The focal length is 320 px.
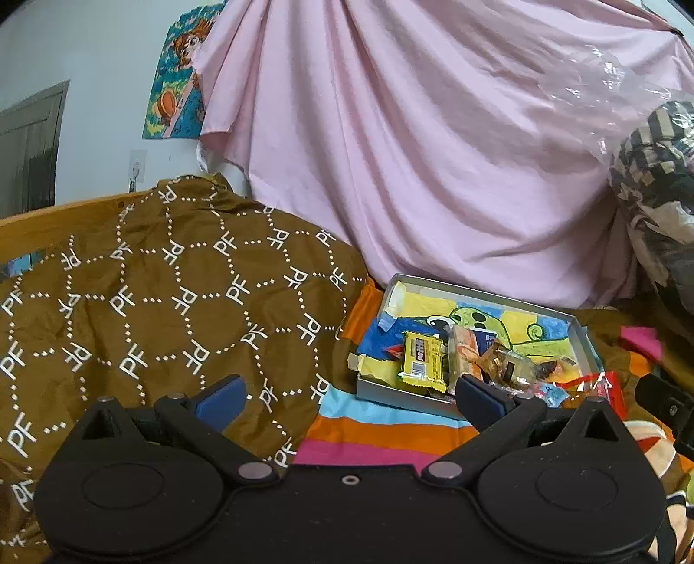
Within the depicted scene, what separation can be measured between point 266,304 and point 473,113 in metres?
0.481

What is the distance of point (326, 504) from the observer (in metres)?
0.051

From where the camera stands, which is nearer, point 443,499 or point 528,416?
point 443,499

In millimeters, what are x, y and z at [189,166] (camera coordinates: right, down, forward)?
(-368, -304, 632)

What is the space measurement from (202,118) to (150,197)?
0.326 m

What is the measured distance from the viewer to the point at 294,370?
0.356 meters

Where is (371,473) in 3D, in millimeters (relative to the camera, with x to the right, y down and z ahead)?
(4, 36, 60)

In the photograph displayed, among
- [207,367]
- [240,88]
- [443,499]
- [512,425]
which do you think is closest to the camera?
[443,499]

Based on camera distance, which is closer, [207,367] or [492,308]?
[207,367]

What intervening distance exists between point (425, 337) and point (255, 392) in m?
0.233

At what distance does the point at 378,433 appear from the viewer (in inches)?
13.37

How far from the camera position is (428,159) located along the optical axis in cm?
52.3

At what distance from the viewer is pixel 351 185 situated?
518mm

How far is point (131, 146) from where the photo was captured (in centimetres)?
62.8

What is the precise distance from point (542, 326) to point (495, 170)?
294 millimetres

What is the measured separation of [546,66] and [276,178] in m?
0.562

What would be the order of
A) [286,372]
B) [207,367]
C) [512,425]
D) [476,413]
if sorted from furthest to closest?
[286,372] > [207,367] > [476,413] > [512,425]

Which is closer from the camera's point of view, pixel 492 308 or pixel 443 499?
pixel 443 499

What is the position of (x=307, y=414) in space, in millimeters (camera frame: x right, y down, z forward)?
(-48, 128, 346)

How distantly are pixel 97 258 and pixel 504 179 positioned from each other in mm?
652

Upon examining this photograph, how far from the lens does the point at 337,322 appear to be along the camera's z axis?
42.5 centimetres

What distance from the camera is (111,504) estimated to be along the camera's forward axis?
0.039m

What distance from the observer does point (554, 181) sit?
0.515m
